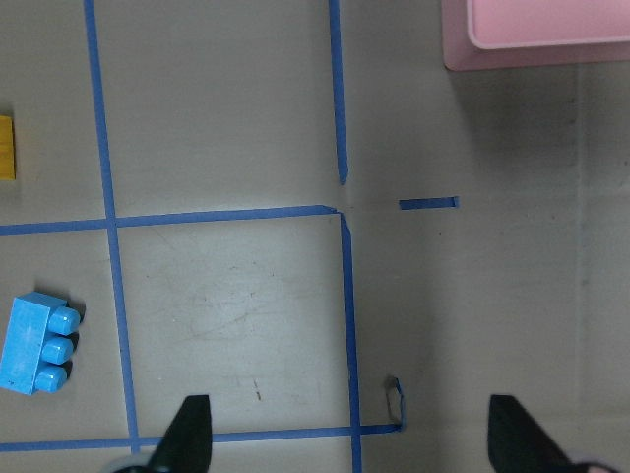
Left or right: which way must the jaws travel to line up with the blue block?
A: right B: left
B: left
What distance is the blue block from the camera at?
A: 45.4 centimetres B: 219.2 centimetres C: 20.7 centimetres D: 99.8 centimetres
A: 45.4 centimetres
